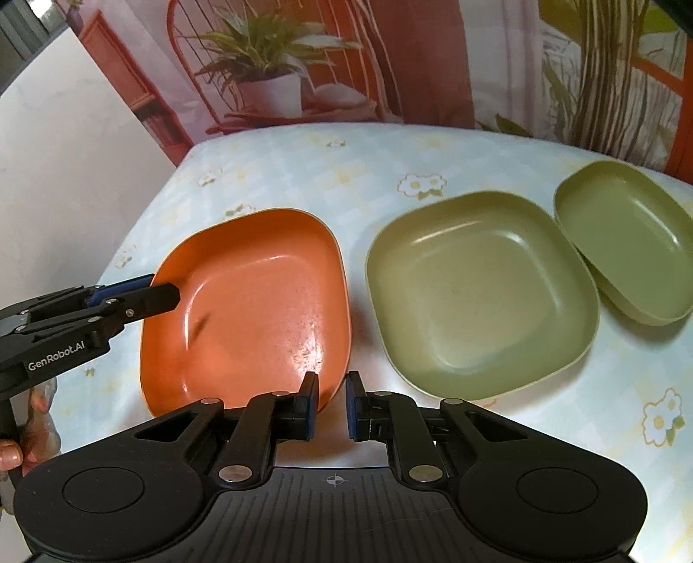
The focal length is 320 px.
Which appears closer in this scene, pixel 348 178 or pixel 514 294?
pixel 514 294

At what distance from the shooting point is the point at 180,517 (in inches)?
1.62

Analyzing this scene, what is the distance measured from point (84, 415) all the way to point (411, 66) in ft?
1.996

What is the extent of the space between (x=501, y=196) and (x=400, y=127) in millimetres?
208

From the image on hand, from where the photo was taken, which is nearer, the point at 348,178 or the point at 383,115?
the point at 348,178

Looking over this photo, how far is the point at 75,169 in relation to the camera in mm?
728

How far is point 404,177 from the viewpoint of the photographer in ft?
0.995

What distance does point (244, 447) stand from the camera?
0.216 ft

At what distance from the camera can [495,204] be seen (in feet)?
0.715

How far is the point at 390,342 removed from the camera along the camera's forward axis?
0.203 m

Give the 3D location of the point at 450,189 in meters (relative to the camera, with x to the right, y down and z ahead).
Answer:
(0.111, -0.105, 0.276)

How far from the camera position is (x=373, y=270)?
0.738ft

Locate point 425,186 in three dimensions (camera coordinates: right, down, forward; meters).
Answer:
(0.089, -0.111, 0.289)

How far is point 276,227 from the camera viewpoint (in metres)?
0.200

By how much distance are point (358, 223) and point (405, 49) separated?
0.268m

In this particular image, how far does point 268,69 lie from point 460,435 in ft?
1.857

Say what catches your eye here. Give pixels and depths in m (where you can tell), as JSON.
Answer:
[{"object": "green plate", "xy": [476, 295], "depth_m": 0.213}, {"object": "green bowl", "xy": [627, 242]}, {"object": "orange plate", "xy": [251, 303]}]

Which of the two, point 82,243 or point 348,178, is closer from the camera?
point 348,178
